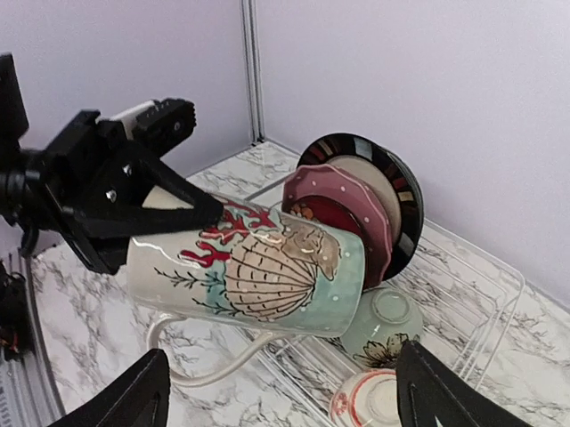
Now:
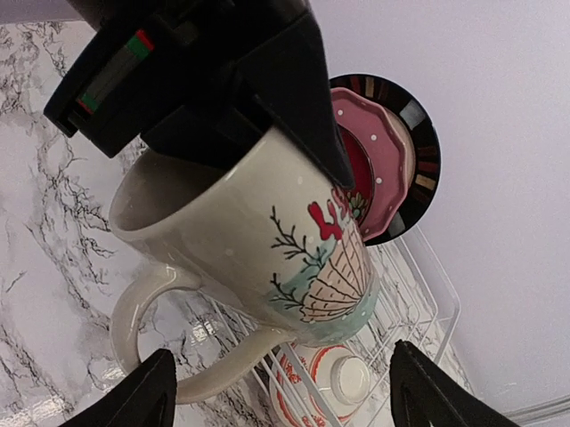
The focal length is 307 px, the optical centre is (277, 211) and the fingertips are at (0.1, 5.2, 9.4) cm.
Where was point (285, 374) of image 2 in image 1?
[334, 409]
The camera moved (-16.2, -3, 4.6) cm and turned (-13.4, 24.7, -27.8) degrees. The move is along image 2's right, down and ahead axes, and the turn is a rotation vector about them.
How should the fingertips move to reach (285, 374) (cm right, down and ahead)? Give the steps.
Same point in image 1: (334, 409)
Lens distortion: large, but it mostly cancels out here
Corrected for the turn = (334, 409) rotated by (13.4, -24.7, 27.8) degrees = (125, 303)
Disparity in x = 125 - 285 = -160 px
Pixels from centre = 125 - 277 = -152 px
Depth = (focal length * move right - pixels from centre * move ahead) / disparity = (307 * (-16.2) - (-152) * 4.6) / (-160) = (-4973.4 - (-699.2)) / (-160) = -4274.2 / (-160) = 26.7 cm
Right of the camera ~ 0.7 cm
Down from the camera ~ 15.6 cm
From the fingertips = (right, down, depth) - fingertips = (0.7, 15.6, 26.7) - (0.1, 5.2, 9.4) = (0.6, 10.4, 17.3) cm
Between the fingers? no
